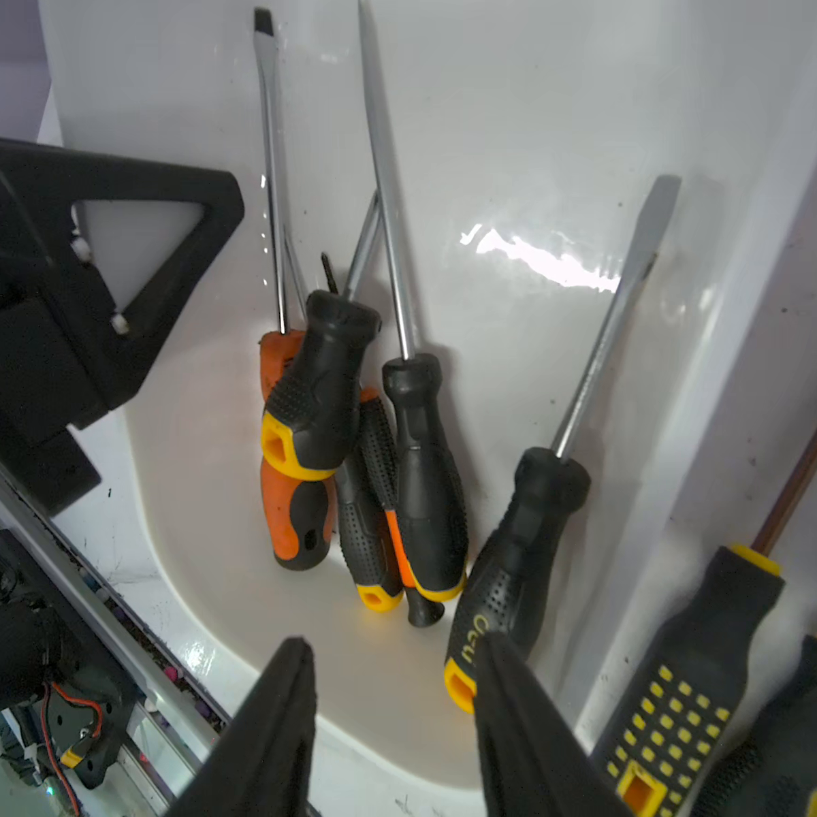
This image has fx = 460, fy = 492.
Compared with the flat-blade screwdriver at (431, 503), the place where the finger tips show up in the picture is lower.
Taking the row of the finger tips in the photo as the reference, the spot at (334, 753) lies below it.
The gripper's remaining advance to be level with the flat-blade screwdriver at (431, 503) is 0.065 m.
